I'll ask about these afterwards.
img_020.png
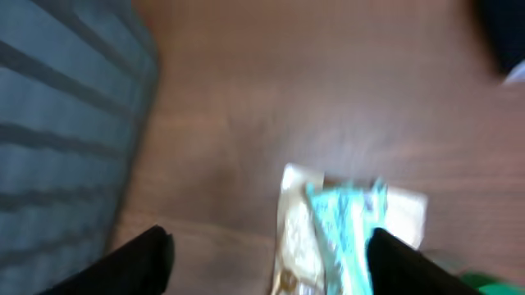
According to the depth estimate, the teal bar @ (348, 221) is 0.251 m from the camera.
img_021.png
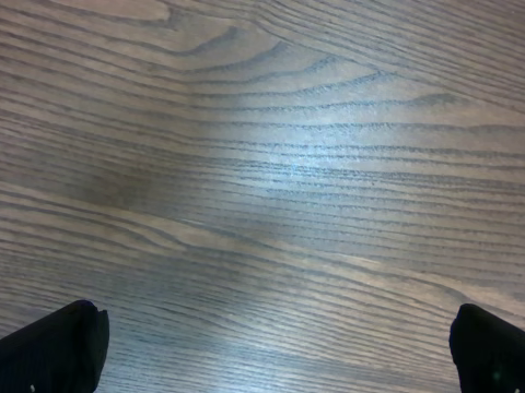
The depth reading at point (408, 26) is 0.222 m.
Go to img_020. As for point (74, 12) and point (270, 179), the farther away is point (270, 179).
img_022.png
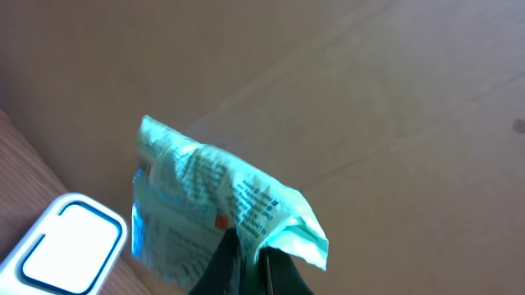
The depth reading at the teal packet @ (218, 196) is 0.100 m.
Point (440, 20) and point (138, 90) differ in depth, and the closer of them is point (440, 20).
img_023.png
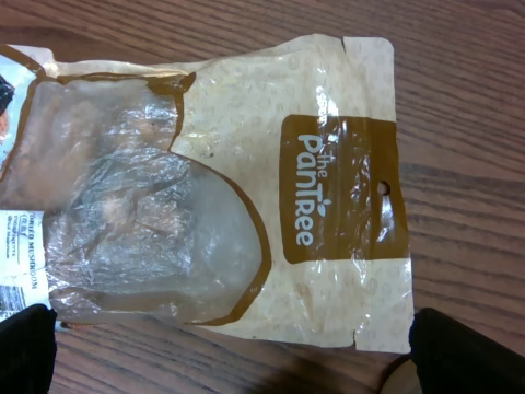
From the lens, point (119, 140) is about 0.145 m away.
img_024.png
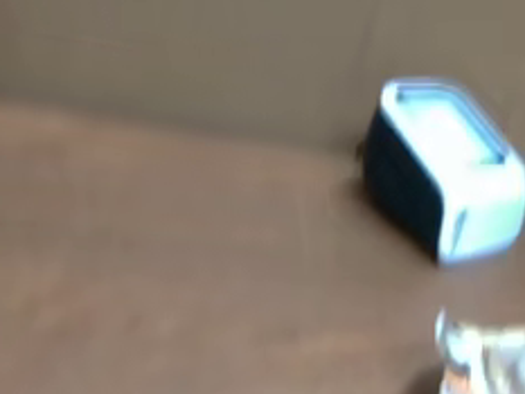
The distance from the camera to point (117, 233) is 0.477 m.
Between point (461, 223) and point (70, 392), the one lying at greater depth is point (461, 223).
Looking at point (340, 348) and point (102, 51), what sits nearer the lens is point (340, 348).
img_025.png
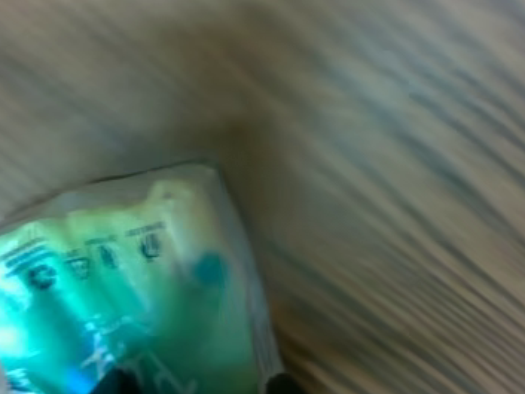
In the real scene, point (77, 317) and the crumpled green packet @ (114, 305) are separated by 0.008 m, point to point.
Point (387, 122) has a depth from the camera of 0.102 m.
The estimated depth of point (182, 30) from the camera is 0.097 m.
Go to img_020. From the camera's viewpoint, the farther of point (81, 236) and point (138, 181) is point (138, 181).
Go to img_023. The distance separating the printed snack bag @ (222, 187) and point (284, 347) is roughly 0.092 m.
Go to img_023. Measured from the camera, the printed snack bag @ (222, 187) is 0.153 m away.
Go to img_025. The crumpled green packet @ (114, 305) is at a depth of 0.085 m.
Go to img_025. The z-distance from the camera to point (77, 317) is 0.086 m.
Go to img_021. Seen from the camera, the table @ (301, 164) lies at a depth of 0.223 m.
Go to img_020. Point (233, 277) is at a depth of 0.288 m.
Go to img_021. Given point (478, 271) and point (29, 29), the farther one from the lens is point (478, 271).
